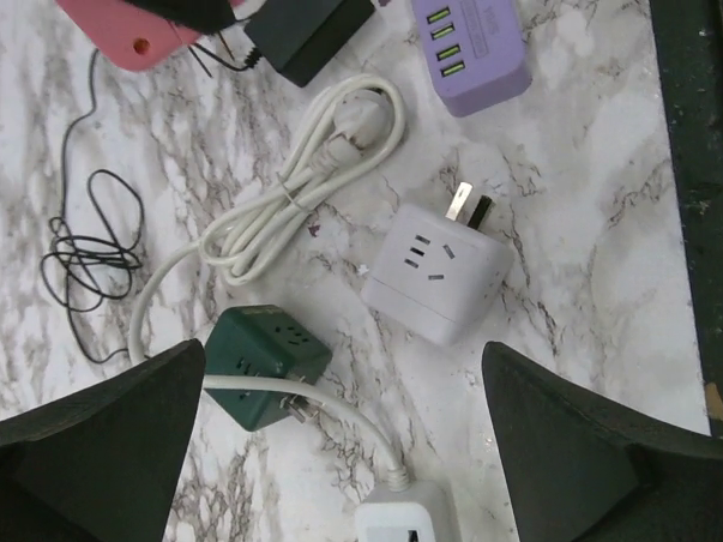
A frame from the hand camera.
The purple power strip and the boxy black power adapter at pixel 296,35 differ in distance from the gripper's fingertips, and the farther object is the boxy black power adapter.
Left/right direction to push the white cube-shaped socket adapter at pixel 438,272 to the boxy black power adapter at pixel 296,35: left.
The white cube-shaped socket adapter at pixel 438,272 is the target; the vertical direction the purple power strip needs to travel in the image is down.
